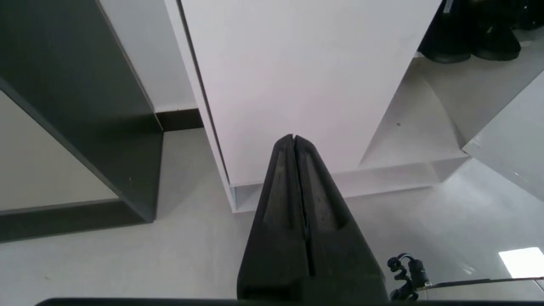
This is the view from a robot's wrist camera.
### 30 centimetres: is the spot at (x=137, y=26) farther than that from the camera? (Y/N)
Y.

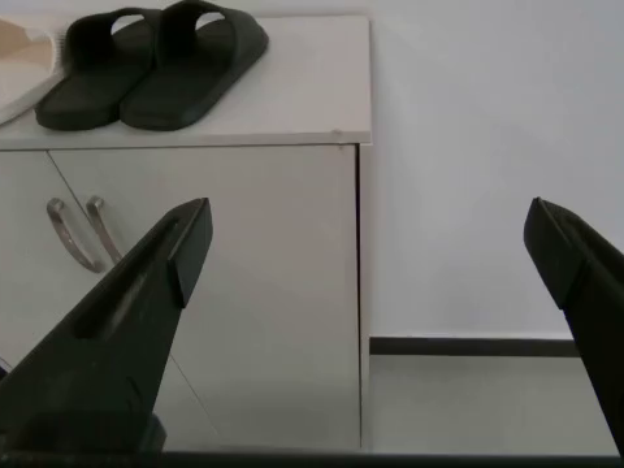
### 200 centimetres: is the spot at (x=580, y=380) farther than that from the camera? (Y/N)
N.

